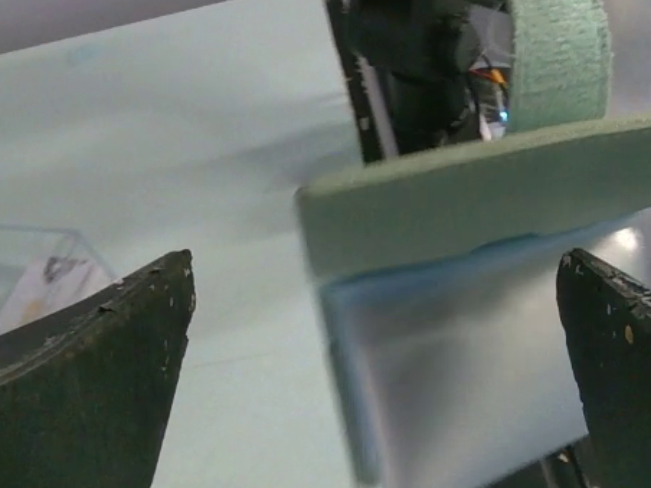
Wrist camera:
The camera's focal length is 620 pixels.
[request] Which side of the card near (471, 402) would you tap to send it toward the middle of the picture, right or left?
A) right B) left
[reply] A) right
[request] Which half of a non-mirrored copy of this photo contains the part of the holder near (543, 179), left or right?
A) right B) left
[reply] A) right
